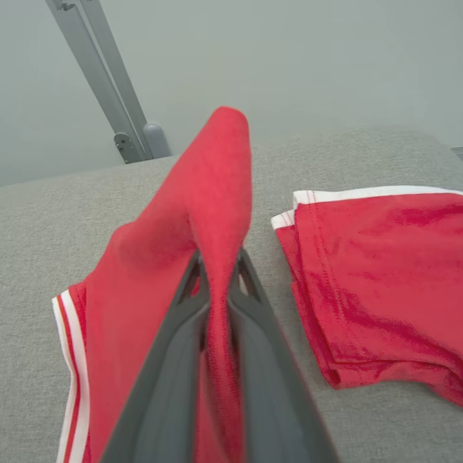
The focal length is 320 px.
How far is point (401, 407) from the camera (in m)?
0.20
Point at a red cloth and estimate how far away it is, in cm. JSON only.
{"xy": [420, 304], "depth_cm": 19.6}
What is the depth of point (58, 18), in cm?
48.7
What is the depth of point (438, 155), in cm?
33.5
